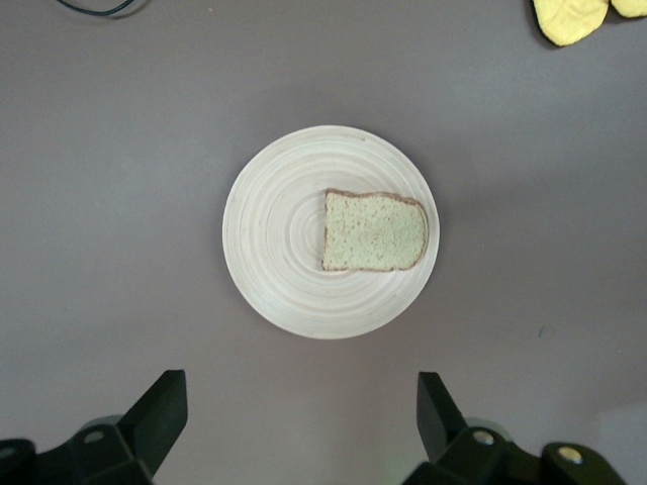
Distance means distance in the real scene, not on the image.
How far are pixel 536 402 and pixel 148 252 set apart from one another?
0.679m

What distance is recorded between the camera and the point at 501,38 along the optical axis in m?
0.535

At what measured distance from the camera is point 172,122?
55.1cm

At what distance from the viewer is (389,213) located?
1.780 feet

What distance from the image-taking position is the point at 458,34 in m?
0.533

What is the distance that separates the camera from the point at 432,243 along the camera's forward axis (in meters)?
0.548

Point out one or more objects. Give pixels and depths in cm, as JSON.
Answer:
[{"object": "plate", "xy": [274, 244], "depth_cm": 57.4}, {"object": "toast", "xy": [374, 230], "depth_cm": 55.1}]

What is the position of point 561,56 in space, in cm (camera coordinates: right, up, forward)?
(32.8, 26.7, 54.2)

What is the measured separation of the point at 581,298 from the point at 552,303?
0.048 meters

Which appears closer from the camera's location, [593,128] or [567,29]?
[567,29]

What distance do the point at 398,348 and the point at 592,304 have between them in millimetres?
319

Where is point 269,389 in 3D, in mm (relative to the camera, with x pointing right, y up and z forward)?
(-94, -235, 644)

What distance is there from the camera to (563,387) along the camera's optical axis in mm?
654

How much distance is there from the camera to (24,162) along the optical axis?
55.7 centimetres

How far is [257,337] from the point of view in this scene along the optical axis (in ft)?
2.054

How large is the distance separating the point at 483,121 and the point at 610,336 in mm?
413

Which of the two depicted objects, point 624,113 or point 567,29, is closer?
point 567,29
